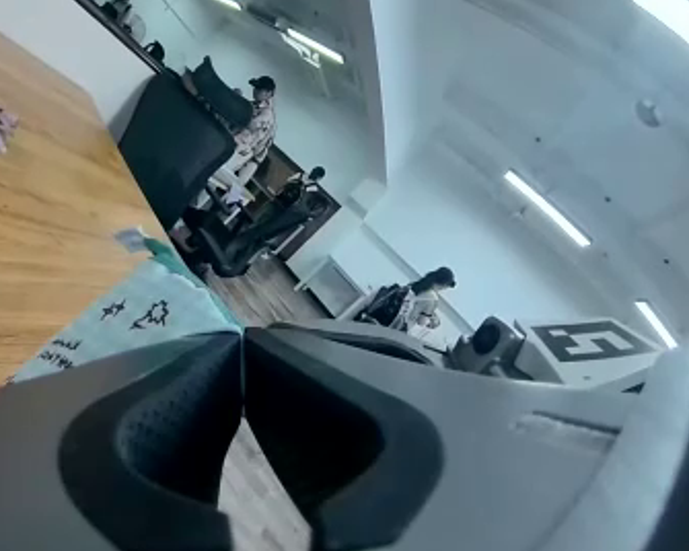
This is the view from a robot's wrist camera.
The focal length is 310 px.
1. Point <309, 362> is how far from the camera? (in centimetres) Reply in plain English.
The estimated depth of point <309, 362> from the camera is 9.2 cm.
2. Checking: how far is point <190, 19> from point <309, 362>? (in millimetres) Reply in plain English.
A straight line from point <190, 19> to point <309, 362> would be 6458 mm long.
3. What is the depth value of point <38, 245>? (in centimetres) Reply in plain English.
Point <38, 245> is at a depth of 25.0 cm.
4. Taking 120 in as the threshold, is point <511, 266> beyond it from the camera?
yes
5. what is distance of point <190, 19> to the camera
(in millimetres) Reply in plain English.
From the viewpoint of this photo, point <190, 19> is 3827 mm away.
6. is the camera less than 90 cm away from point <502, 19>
no
